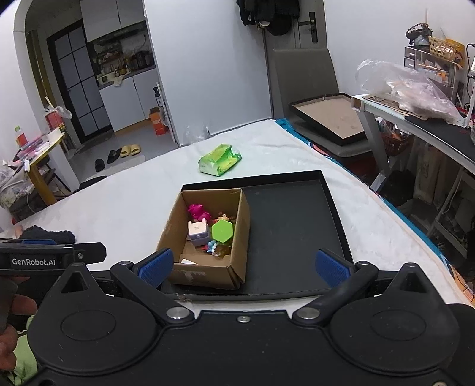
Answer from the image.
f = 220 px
Input: In this gripper camera view, is the cardboard box at column 226, row 272 too wide to fit between fingers that open to 30 centimeters?
Output: no
Input: The cardboard box at column 226, row 272 stays put; to reach it, must the black tray at column 294, row 215 move farther from the camera or closer to it?
Output: closer
Input: To move the green hexagonal block at column 223, row 229 onto the spot where the black tray at column 294, row 215 is, which way and how far in camera left/right, up/down and forward/back?
Output: right 16.8 centimeters, up 2.3 centimeters, forward 8.3 centimeters
